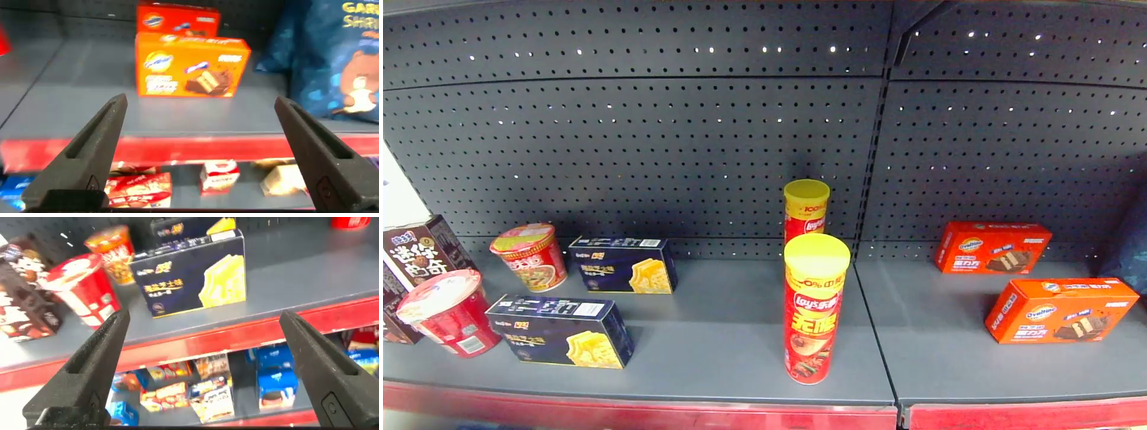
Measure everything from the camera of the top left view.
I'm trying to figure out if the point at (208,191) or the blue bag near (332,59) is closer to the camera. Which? the blue bag near (332,59)
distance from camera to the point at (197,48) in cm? roughly 28.8 centimetres
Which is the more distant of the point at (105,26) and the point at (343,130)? the point at (105,26)
